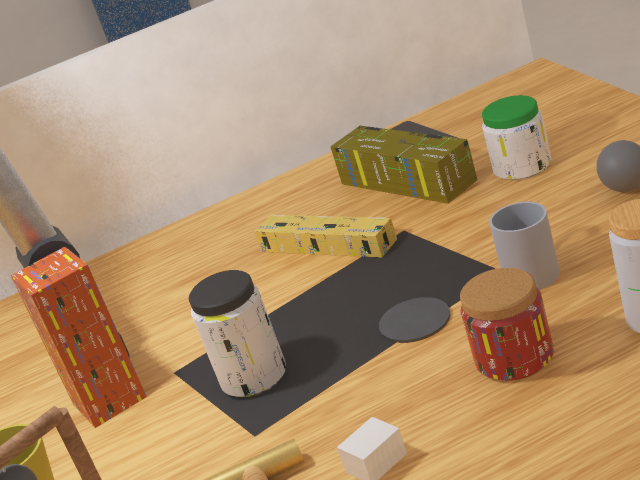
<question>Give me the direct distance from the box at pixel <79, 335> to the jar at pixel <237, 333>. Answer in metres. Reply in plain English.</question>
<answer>In the real scene, the box at pixel <79, 335> and the jar at pixel <237, 333> are separated by 0.19m, point to point.</answer>
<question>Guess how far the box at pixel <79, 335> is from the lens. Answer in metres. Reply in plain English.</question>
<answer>The camera is separated from the box at pixel <79, 335> by 1.34m.</answer>
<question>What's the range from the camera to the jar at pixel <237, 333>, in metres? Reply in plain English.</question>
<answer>From the viewpoint of this photo, the jar at pixel <237, 333> is 1.30m away.</answer>
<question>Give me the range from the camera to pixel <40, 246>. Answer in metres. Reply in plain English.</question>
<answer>From the viewpoint of this photo, pixel <40, 246> is 1.37m away.</answer>
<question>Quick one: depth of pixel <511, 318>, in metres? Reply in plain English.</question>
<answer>Seen from the camera, pixel <511, 318> lies at a depth of 1.19m.</answer>
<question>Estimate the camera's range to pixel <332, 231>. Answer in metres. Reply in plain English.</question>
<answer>Looking through the camera, pixel <332, 231> is about 1.56m away.</answer>
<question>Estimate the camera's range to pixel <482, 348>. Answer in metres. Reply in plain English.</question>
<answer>From the viewpoint of this photo, pixel <482, 348> is 1.22m away.</answer>
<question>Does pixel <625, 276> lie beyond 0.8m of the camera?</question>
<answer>Yes.</answer>
